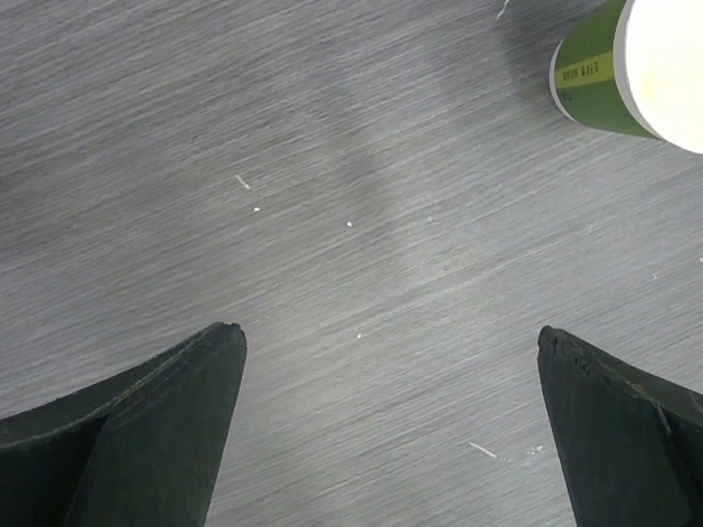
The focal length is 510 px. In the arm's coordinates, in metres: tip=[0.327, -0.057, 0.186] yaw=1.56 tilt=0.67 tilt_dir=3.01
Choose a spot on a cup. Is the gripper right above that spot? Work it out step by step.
Cup: at (695, 59)
Going straight down, the gripper lands at: (364, 241)
Error right in the image ≈ 0.129 m
Error up in the image ≈ 0.089 m
Image right, in the arm's axes = (cos(yaw), sin(yaw)) = (cos(1.56), sin(1.56)) = (0.011, 1.000)
Image up, in the arm's axes = (-sin(yaw), cos(yaw)) = (-1.000, 0.011)
Move = error right * image right + error up * image up = 0.129 * (0.011, 1.000) + 0.089 * (-1.000, 0.011) = (-0.088, 0.130) m
Target = tip + move = (0.327, -0.057) + (-0.088, 0.130) = (0.239, 0.073) m
Length of the move = sqrt((-0.088)^2 + 0.130^2) = 0.157 m
Lined up (within 0.02 m)? 0.157 >= 0.02, so no
